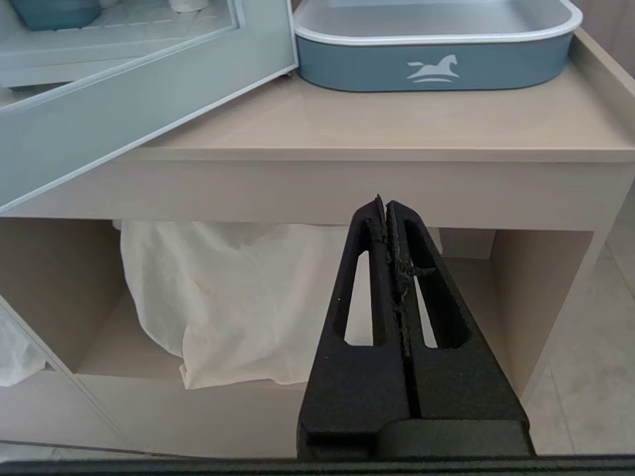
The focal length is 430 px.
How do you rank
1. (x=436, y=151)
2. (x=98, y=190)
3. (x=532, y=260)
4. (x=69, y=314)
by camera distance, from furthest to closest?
1. (x=69, y=314)
2. (x=532, y=260)
3. (x=98, y=190)
4. (x=436, y=151)

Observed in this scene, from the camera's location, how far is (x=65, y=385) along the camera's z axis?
872 mm

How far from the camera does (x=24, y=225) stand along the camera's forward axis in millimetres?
725

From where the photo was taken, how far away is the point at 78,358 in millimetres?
847

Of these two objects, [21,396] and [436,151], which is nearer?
[436,151]

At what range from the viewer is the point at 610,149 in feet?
1.190

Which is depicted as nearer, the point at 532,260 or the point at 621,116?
the point at 621,116

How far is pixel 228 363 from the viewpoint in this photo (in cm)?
77.4

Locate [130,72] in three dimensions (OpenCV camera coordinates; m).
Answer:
(-0.157, -0.140, 0.374)

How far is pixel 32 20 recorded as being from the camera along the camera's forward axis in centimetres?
56.4

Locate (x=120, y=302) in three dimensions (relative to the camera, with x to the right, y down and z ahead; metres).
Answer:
(-0.418, 0.137, 0.946)

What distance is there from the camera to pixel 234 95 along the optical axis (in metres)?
0.468

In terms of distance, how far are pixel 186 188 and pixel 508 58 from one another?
1.214ft

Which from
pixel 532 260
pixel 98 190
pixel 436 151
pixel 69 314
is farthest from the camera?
pixel 69 314

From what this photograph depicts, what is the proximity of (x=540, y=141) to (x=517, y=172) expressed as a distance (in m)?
0.033

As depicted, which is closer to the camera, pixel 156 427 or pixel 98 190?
pixel 98 190

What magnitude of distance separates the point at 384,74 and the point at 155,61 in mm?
233

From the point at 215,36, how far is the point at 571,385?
1182 mm

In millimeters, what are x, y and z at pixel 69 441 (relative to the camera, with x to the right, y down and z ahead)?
(-605, 498, 1094)

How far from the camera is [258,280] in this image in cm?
69.9

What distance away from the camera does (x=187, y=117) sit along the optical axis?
0.432 m

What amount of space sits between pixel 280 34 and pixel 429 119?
0.197 m

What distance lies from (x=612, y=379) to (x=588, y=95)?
0.984 metres
